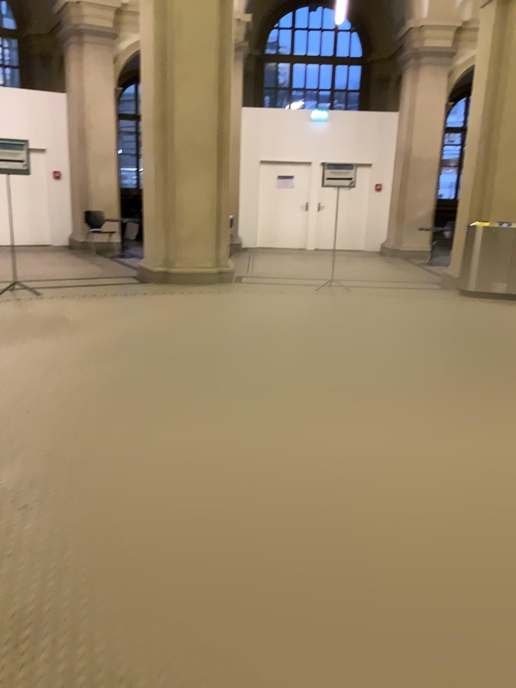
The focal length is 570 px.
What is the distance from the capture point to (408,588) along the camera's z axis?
2049 millimetres

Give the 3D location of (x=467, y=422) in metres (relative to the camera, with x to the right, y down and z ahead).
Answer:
(1.32, 0.53, 3.58)

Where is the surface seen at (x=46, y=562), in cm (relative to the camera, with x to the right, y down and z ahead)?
(-78, 84, 212)

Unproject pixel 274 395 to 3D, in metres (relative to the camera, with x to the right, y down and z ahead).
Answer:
(0.12, 0.40, 3.90)

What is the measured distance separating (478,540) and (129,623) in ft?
4.68

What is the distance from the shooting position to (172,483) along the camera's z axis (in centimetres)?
272

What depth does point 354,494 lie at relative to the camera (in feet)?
8.79

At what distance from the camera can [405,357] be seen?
4.86m

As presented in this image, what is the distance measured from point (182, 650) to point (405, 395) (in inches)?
104

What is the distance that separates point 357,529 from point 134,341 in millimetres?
3069

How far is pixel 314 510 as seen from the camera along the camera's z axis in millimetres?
2535

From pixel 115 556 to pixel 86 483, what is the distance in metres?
0.60

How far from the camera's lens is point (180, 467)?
9.43 feet

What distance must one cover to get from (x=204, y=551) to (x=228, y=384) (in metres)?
1.92

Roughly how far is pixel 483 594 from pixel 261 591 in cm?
80

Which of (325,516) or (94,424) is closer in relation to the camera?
(325,516)

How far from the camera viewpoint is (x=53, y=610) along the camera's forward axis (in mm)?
1880

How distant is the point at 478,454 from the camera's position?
10.3ft

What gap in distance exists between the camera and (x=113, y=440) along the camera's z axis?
10.3 ft
